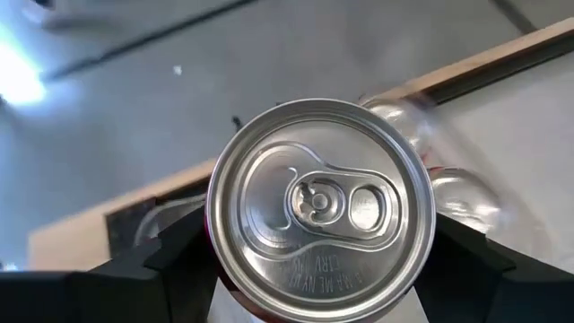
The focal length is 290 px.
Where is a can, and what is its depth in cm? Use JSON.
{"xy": [319, 203], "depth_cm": 7.8}
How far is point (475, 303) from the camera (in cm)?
6.7
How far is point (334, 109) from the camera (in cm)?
8.6
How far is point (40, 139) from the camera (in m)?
1.283
